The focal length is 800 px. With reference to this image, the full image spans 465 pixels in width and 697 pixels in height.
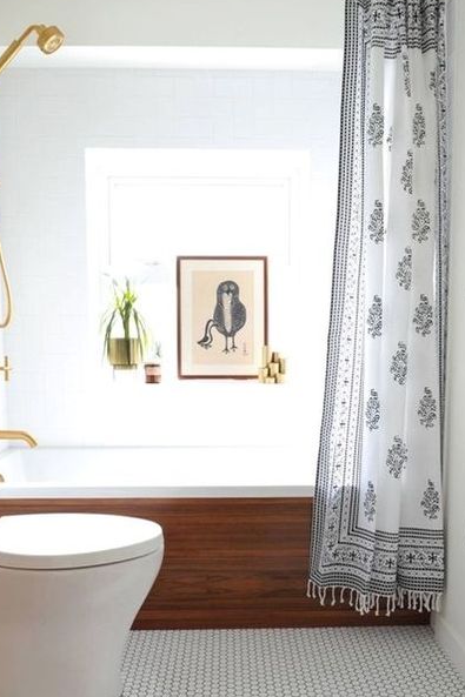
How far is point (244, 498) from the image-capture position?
2737 millimetres

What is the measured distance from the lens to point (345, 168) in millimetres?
2648

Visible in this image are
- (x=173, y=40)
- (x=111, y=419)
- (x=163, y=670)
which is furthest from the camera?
(x=111, y=419)

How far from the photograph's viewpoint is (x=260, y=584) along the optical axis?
2.78m

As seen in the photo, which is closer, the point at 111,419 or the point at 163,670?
the point at 163,670

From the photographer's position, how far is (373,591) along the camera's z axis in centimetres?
257

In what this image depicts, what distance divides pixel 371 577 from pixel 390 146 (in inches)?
54.9

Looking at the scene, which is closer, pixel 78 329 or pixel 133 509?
pixel 133 509

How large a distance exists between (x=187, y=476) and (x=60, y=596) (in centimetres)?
146

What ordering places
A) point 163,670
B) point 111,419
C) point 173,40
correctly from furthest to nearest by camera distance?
point 111,419 → point 173,40 → point 163,670

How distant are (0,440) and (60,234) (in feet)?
3.26

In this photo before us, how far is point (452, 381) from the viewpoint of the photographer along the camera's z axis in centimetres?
258

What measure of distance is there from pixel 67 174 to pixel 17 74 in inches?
18.6

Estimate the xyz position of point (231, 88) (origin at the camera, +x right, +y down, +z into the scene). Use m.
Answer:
(0.00, -1.15, 3.66)

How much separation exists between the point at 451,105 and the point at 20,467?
2250mm

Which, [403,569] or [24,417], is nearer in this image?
[403,569]

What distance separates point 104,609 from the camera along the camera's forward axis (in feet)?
7.08

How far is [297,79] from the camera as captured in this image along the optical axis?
367 centimetres

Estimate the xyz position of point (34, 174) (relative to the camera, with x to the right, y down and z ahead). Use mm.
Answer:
(-882, -774, 3678)

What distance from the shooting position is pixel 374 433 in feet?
8.43

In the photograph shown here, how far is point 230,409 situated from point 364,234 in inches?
56.5

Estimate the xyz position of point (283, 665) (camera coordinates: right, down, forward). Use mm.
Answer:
(161, 1013, 2489)

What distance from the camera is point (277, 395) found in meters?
3.80
